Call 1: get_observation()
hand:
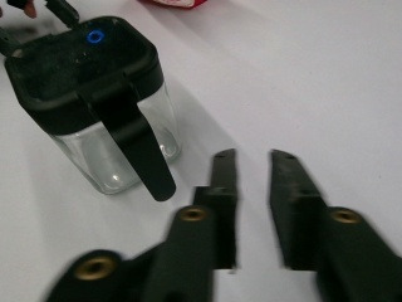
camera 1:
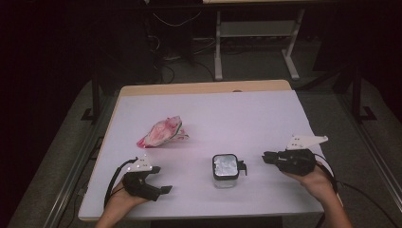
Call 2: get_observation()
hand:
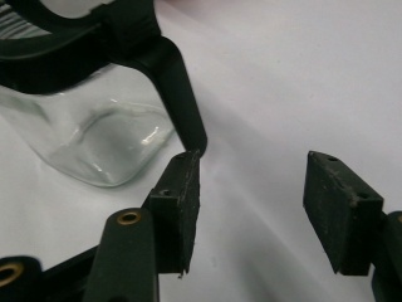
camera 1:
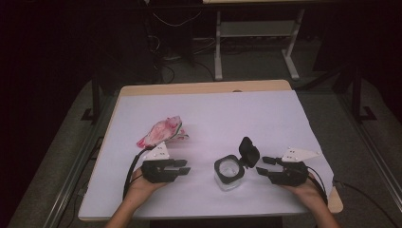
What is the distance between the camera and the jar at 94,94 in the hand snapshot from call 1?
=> 13 cm
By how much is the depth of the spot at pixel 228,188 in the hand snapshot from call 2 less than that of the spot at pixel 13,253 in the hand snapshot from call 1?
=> 4 cm
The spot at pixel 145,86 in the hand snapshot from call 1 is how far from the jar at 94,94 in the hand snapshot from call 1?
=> 3 cm
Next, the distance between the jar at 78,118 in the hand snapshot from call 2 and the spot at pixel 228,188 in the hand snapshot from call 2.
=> 12 cm
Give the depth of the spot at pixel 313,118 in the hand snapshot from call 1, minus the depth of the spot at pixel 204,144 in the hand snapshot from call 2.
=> 8 cm
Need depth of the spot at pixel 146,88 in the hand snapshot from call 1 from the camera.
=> 15 cm
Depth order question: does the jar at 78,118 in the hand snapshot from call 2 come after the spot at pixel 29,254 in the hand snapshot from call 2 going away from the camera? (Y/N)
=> Y
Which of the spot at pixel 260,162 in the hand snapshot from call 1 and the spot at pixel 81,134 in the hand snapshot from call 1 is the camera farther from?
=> the spot at pixel 260,162 in the hand snapshot from call 1
